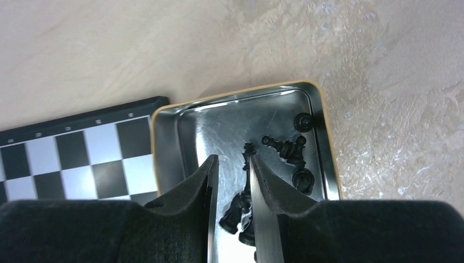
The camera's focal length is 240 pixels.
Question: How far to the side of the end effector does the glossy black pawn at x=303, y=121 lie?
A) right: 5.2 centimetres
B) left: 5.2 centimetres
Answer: A

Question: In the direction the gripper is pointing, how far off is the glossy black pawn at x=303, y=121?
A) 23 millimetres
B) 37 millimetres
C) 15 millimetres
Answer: B

